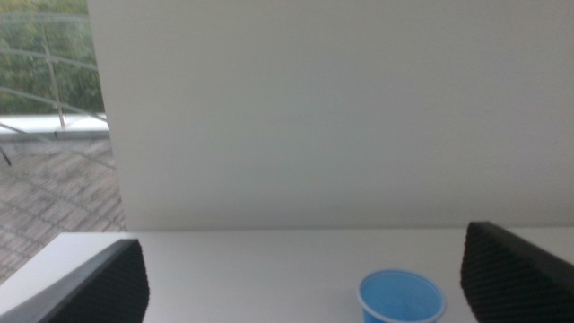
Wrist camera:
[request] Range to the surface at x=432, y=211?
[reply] about 64 centimeters
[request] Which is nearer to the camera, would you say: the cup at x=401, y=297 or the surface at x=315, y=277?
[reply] the cup at x=401, y=297
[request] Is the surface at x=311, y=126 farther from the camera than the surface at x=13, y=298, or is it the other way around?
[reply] the surface at x=311, y=126
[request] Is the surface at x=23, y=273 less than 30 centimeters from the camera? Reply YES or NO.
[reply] NO
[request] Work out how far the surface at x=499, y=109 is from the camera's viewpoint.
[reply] about 58 centimeters
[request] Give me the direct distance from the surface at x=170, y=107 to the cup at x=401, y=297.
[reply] about 41 centimeters
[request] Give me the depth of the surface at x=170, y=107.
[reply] about 59 centimeters
